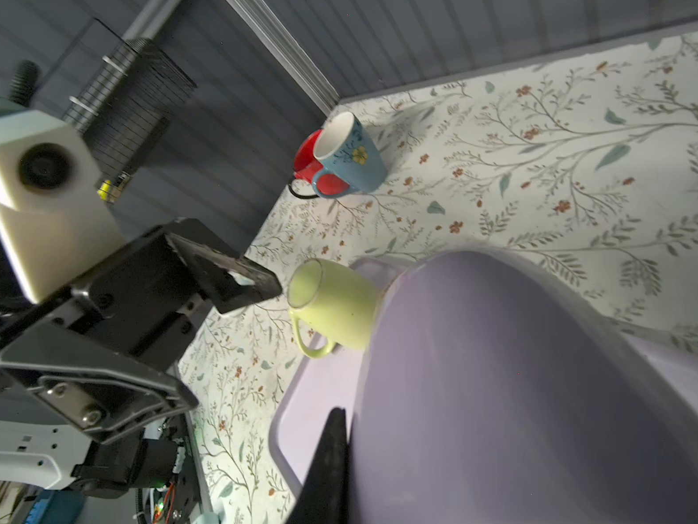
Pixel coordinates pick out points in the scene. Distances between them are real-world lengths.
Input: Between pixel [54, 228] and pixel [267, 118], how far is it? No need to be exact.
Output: 690 millimeters.
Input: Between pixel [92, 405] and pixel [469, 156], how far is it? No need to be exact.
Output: 418 millimeters.
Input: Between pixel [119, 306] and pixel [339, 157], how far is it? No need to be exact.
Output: 327 millimeters.
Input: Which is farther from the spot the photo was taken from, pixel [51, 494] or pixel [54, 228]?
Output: Pixel [51, 494].
